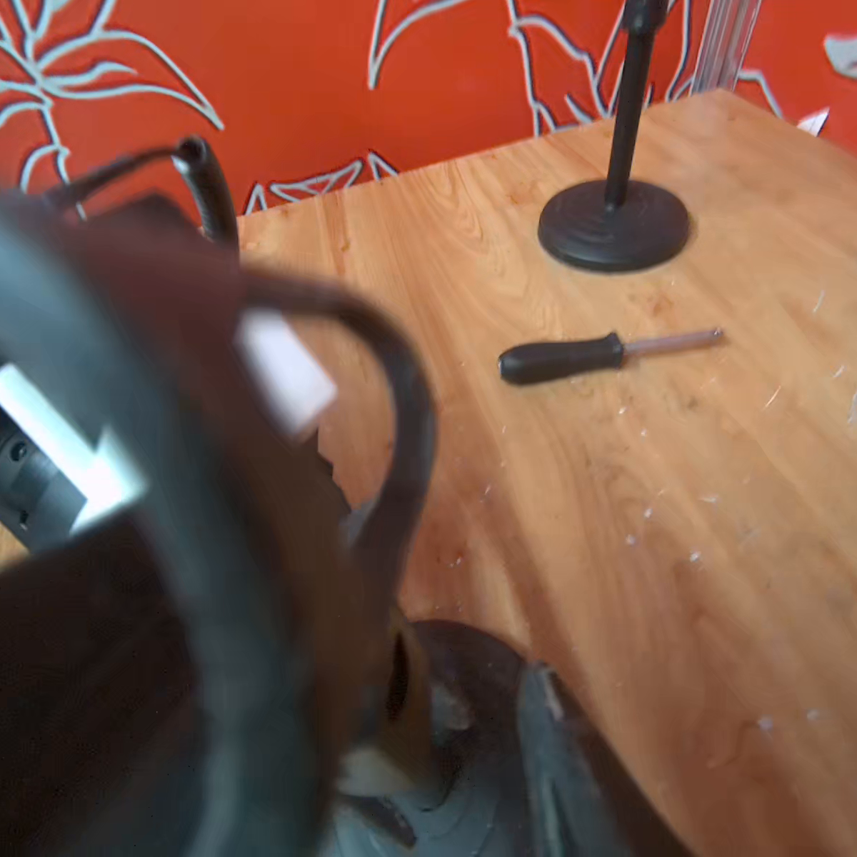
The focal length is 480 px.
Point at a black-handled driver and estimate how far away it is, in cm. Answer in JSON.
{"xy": [537, 361], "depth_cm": 30.2}
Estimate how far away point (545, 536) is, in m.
0.25
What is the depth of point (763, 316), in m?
0.32
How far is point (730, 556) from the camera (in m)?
0.23
